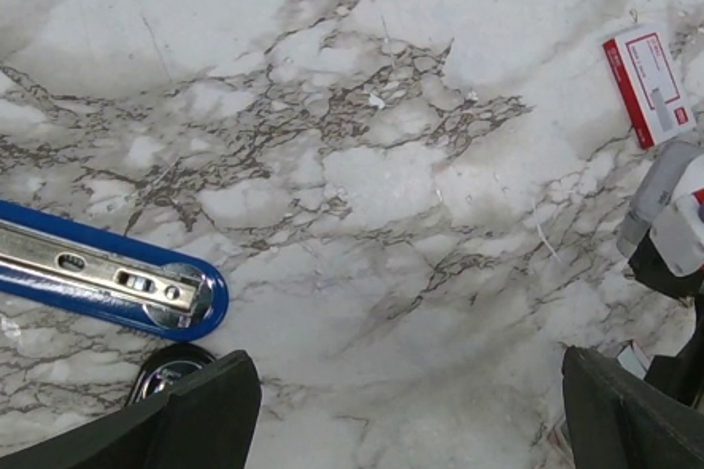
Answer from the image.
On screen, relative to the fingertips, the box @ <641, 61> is higher.
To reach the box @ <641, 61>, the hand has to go right.
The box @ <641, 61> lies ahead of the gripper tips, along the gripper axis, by 25.9 cm.
